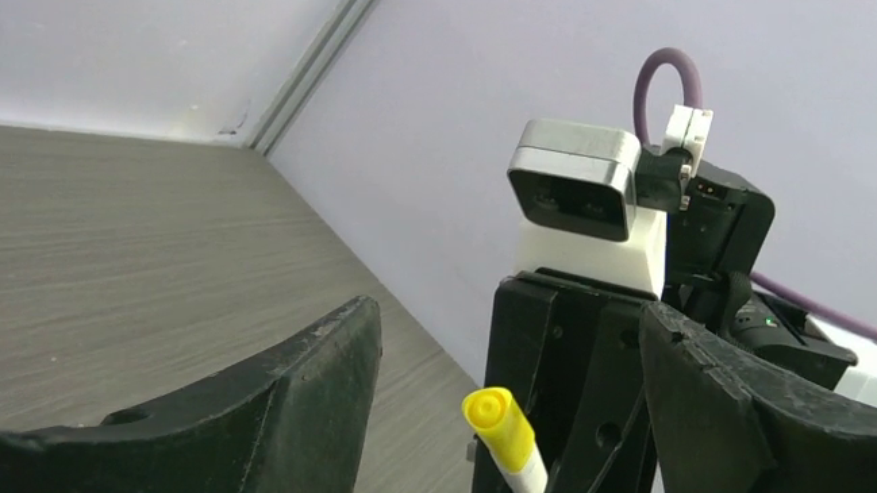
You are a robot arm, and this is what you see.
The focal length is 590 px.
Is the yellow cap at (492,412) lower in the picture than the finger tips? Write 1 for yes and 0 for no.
1
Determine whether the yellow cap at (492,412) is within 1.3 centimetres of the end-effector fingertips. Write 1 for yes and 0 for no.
0
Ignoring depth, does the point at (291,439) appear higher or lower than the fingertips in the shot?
lower
